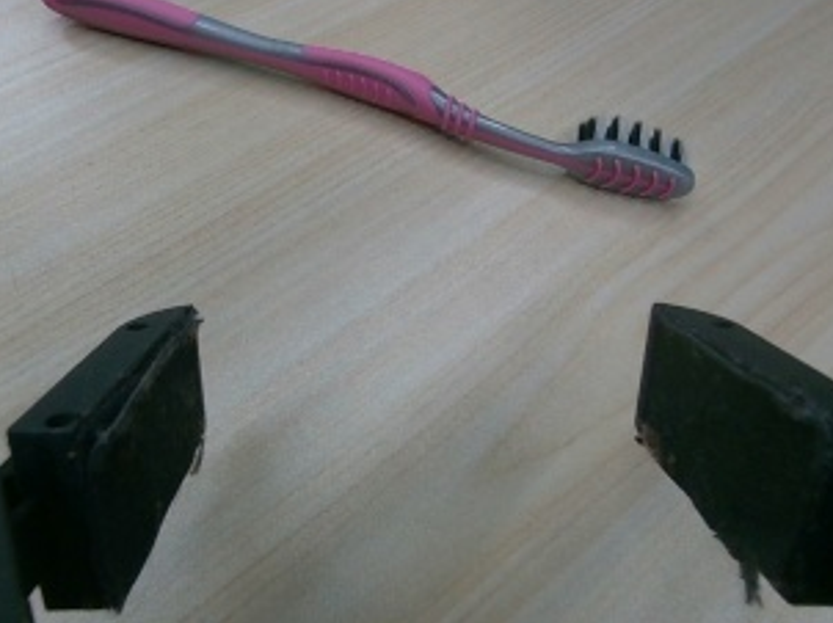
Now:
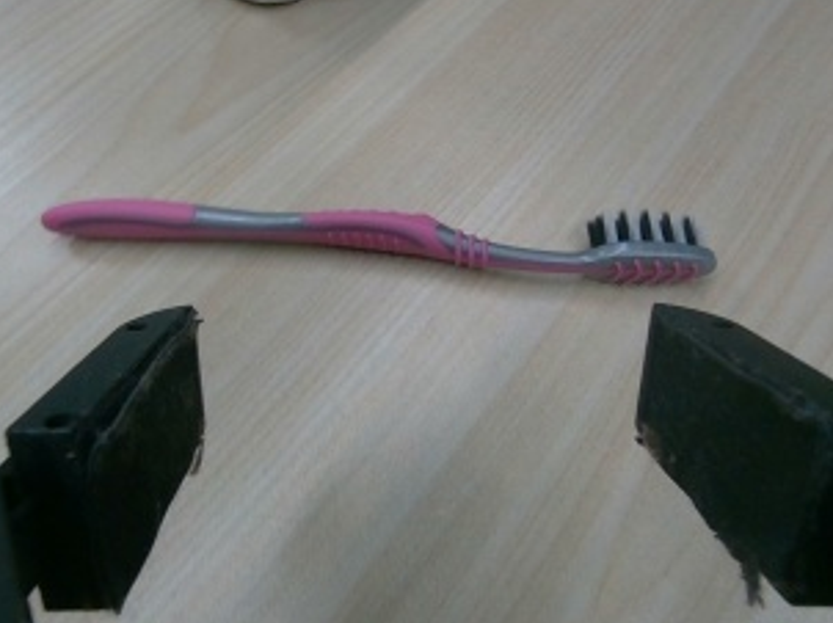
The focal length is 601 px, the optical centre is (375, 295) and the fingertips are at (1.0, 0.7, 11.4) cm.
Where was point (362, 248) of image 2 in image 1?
[355, 95]
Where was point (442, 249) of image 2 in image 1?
[432, 110]
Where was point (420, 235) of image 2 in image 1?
[414, 92]
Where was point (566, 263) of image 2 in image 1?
[549, 150]
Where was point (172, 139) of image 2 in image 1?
out of view
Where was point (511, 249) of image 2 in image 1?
[497, 124]
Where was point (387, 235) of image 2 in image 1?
[382, 84]
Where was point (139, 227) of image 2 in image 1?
[137, 20]
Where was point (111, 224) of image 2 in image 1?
[110, 11]
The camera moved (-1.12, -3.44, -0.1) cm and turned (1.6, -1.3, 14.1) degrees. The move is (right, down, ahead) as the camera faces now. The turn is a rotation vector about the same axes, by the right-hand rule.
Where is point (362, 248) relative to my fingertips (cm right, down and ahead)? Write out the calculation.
Match in image 1: (355, 95)
Lens distortion: small
Without the rotation = (355, 95) rotated by (-1.6, 1.3, -14.1) degrees = (323, 123)
Parallax in y = 123 − 248 = -125 px
Pixels from centre = 123 − 295 = -172 px
Depth = (focal length × move down − pixels from centre × move ahead) ÷ parallax = (601 × (-3.44) − (-172) × (-0.1)) ÷ (-125) = (-2067.44 − 17.2) ÷ (-125) = -2084.64 ÷ (-125) = 16.7 cm
Right of the camera = (x − centre x) × depth ÷ focal length = (362 − 375) × 16.7 ÷ 601 = -0.4 cm
Down from the camera = (y − centre y) × depth ÷ focal length = (248 − 295) × 16.7 ÷ 601 = -1.3 cm
Offset = (right, down, depth) − fingertips = (-0.4, -1.3, 16.7) − (1.0, 0.7, 11.4) = (-1.4, -2.0, 5.3) cm
Would closing now pinch that exact spot? no
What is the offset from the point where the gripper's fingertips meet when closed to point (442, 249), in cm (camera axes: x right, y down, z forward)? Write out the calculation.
Match in image 1: (432, 110)
Lens distortion: small
Without the rotation = (432, 110) rotated by (-1.6, 1.3, -14.1) degrees = (401, 118)
Parallax in y = 118 − 249 = -131 px
Pixels from centre = 118 − 295 = -177 px
Depth = (focal length × move down − pixels from centre × move ahead) ÷ parallax = (601 × (-3.44) − (-177) × (-0.1)) ÷ (-131) = (-2067.44 − 17.7) ÷ (-131) = -2085.14 ÷ (-131) = 15.9 cm
Right of the camera = (x − centre x) × depth ÷ focal length = (442 − 375) × 15.9 ÷ 601 = 1.8 cm
Down from the camera = (y − centre y) × depth ÷ focal length = (249 − 295) × 15.9 ÷ 601 = -1.2 cm
Offset = (right, down, depth) − fingertips = (1.8, -1.2, 15.9) − (1.0, 0.7, 11.4) = (0.8, -1.9, 4.5) cm
Would closing now pinch that exact spot? no
